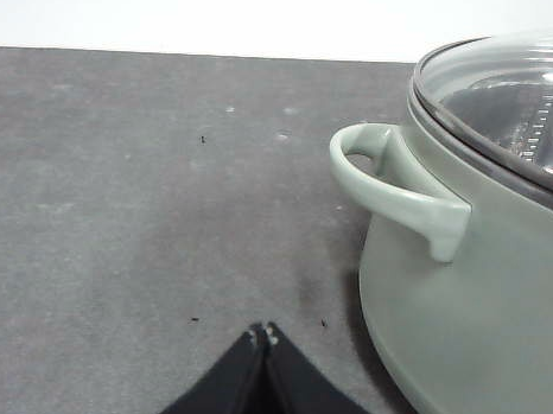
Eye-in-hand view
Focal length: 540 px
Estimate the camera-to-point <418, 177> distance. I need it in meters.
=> 0.207 metres.
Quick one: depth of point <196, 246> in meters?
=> 0.363 metres.
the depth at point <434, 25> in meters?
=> 0.771 metres.
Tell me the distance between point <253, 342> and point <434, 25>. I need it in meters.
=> 0.747 metres.
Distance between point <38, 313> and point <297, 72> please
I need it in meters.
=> 0.496 metres.
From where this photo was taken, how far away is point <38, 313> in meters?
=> 0.296 metres.
